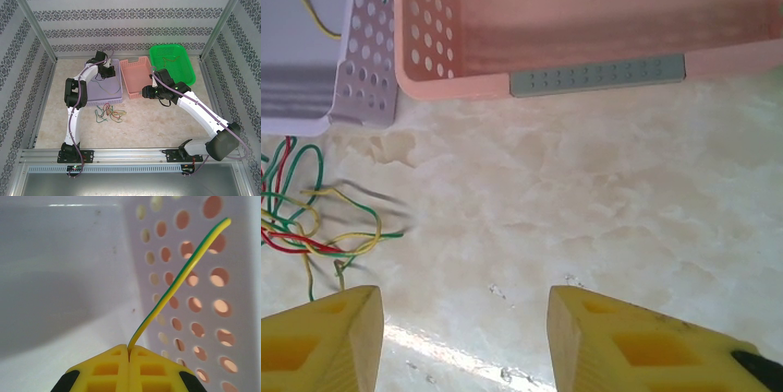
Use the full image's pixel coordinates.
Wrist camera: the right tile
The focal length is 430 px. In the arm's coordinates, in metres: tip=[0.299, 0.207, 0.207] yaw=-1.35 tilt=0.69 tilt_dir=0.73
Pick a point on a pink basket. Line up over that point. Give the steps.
Pink basket: pixel (593, 74)
Where the gripper would land: (579, 238)
Offset right in the picture ≈ 0.021 m
Offset up in the picture ≈ 0.081 m
Picture right, in the arm's axes = (cos(yaw), sin(yaw)) = (cos(-1.35), sin(-1.35)) = (0.219, -0.976)
Picture up, in the arm's axes = (-sin(yaw), cos(yaw)) = (0.976, 0.219)
Move = offset right * picture right + offset up * picture up = 0.021 * (0.219, -0.976) + 0.081 * (0.976, 0.219) = (0.084, -0.003) m
Goal = tip + move = (0.299, 0.207) + (0.084, -0.003) = (0.383, 0.204) m
Distance to move = sqrt(0.084^2 + (-0.003)^2) = 0.084 m
Lined up to begin with (within 0.02 m)? 0.084 >= 0.02, so no
